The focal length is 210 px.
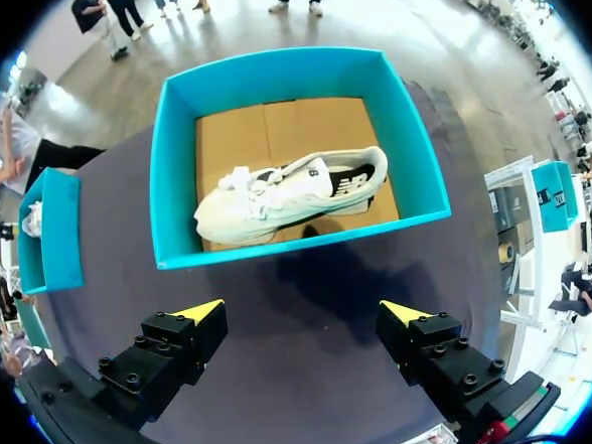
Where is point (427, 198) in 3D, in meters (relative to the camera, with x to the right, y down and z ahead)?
(0.189, -0.035, 0.263)

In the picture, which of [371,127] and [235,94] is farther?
[371,127]

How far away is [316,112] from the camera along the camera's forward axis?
0.377m

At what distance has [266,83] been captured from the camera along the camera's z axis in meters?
0.317

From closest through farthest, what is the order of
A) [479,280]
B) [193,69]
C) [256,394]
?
1. [193,69]
2. [256,394]
3. [479,280]

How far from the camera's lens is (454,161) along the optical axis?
0.383 metres

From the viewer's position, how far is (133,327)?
319mm

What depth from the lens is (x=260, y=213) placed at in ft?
0.854

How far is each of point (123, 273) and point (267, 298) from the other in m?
0.325

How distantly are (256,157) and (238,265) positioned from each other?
19.1 cm

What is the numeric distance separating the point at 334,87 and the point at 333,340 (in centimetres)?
47.6

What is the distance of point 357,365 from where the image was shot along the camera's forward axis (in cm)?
32.5

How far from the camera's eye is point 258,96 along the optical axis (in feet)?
1.149

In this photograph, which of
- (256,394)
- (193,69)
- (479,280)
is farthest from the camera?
(479,280)

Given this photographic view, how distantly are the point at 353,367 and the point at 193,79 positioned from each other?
0.586m

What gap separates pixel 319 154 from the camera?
266 mm

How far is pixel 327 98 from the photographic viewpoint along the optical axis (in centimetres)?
38.2

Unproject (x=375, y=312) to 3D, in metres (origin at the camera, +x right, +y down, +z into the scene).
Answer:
(0.142, 0.163, 0.339)

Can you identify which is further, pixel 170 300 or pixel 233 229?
pixel 170 300

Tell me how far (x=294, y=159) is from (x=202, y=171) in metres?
0.170

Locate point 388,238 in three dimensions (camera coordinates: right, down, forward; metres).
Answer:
(0.166, 0.028, 0.356)

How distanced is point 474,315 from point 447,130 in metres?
0.464

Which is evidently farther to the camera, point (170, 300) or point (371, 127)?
point (371, 127)
